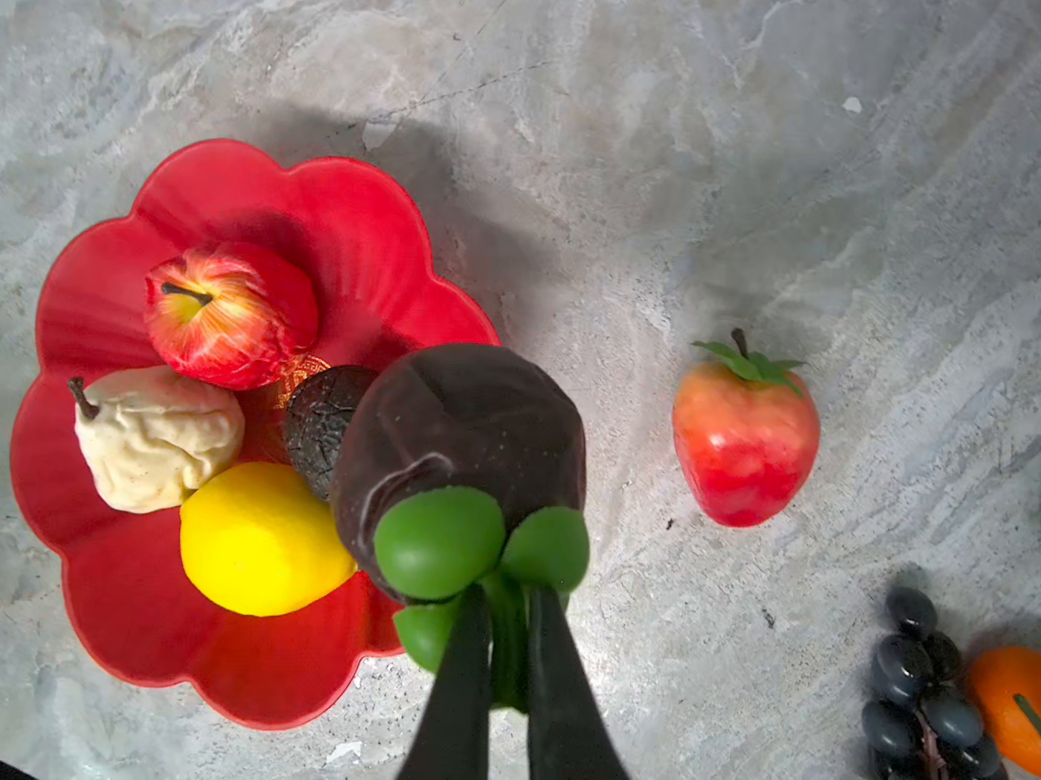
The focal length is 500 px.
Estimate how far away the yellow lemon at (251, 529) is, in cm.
21.2
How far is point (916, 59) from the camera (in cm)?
24.3
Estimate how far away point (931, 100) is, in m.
0.241
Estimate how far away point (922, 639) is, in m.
0.215
